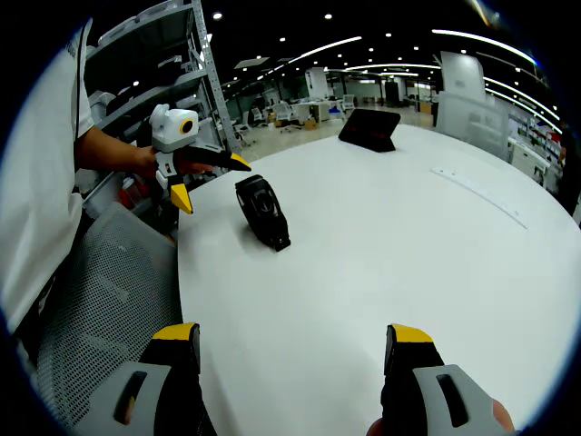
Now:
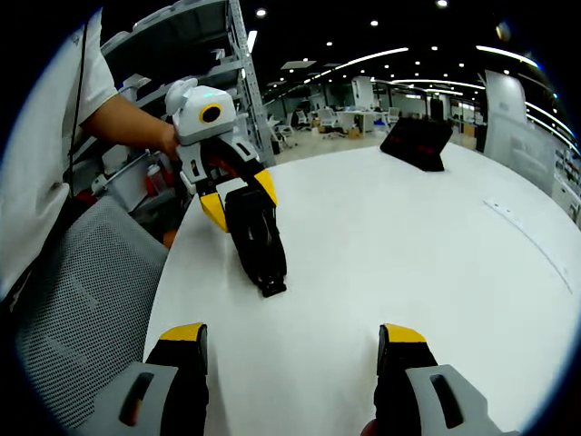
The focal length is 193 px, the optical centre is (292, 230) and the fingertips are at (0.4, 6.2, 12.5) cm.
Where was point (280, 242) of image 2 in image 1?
[281, 213]
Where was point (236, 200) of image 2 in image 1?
[243, 187]
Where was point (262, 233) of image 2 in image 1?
[270, 207]
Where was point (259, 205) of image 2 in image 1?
[265, 188]
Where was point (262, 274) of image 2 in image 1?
[272, 236]
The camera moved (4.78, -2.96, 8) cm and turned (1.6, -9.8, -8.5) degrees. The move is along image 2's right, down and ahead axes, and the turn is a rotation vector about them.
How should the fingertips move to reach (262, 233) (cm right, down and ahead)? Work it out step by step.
Match in image 1: (270, 207)
Lens distortion: small
With the camera's turn undone = (270, 207) rotated by (-1.6, 9.8, 8.5) degrees = (306, 212)
Parallax in x = 306 - 262 = 44 px
Pixels from centre = 306 - 292 = 14 px
Depth = (focal length × move right - pixels from centre × move ahead) / parallax = (193 × 4.78 - 14 × 8) / 44 = (922.54 - 112) / 44 = 810.54 / 44 = 18.4 cm
Right of the camera = (x - centre x) × depth / focal length = (262 - 292) × 18.4 / 193 = -2.9 cm
Down from the camera = (y - centre y) × depth / focal length = (233 - 230) × 18.4 / 193 = 0.3 cm
From the fingertips = (right, down, depth) - fingertips = (-2.9, 0.3, 18.4) - (0.4, 6.2, 12.5) = (-3.3, -5.9, 5.9) cm
Between the fingers? no
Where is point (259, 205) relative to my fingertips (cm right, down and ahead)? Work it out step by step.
Match in image 1: (265, 188)
Lens distortion: small
With the camera's turn undone = (265, 188) rotated by (-1.6, 9.8, 8.5) degrees = (304, 193)
Parallax in x = 304 - 259 = 45 px
Pixels from centre = 304 - 292 = 12 px
Depth = (focal length × move right - pixels from centre × move ahead) / parallax = (193 × 4.78 - 12 × 8) / 45 = (922.54 - 96) / 45 = 826.54 / 45 = 18.4 cm
Right of the camera ≈ -3.3 cm
Down from the camera ≈ -2.4 cm
From the fingertips = (right, down, depth) - fingertips = (-3.3, -2.4, 18.4) - (0.4, 6.2, 12.5) = (-3.7, -8.6, 5.9) cm
Between the fingers? no
